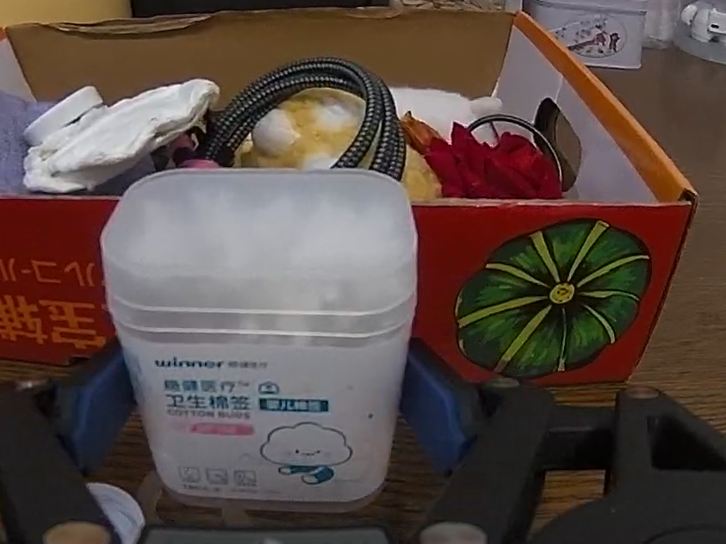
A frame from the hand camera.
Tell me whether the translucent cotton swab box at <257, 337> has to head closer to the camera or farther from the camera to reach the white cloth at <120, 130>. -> farther
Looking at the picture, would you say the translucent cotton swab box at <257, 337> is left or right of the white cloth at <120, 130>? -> right
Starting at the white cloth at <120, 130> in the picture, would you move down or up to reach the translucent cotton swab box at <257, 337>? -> down
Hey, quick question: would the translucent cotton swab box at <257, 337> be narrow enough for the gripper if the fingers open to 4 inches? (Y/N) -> Y
